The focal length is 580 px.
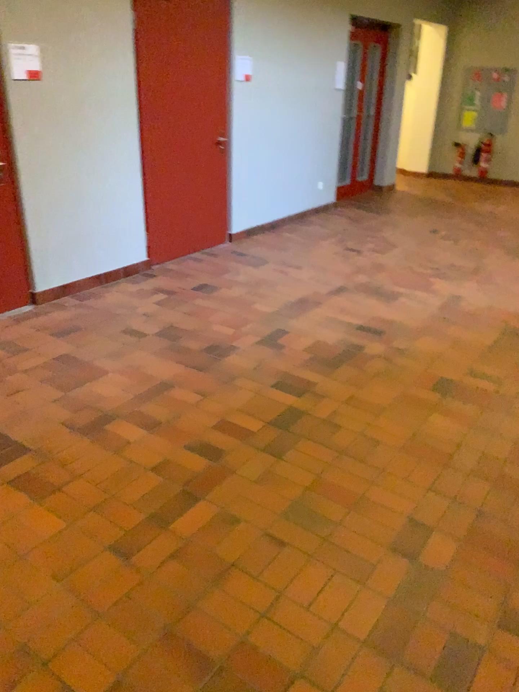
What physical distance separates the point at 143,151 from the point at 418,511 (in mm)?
3744

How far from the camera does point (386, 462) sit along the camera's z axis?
8.29 ft

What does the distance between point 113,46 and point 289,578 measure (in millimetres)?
3945

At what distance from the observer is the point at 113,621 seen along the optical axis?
1776 millimetres

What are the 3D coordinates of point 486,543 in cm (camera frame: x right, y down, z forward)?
(83, 74, 209)

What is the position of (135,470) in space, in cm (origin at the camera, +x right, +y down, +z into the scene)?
(-53, 56, 245)

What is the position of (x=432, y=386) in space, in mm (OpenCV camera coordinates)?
(952, 263, 3145)

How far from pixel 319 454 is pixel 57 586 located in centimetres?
120

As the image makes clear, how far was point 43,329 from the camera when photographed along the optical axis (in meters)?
3.78

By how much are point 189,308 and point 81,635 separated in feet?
8.79

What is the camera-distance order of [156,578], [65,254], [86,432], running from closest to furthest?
[156,578]
[86,432]
[65,254]

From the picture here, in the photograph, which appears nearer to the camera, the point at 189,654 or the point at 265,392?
the point at 189,654

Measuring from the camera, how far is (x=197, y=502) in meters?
2.28

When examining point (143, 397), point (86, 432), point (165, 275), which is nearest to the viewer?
point (86, 432)

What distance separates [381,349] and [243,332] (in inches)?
35.2

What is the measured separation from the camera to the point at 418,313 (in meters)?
4.13

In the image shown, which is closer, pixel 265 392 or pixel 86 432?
pixel 86 432

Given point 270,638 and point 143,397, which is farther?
point 143,397

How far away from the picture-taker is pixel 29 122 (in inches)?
151

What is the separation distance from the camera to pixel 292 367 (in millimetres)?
3334

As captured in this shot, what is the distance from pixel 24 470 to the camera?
8.00 ft

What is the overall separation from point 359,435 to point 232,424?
610mm

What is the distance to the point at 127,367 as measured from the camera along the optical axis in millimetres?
3307
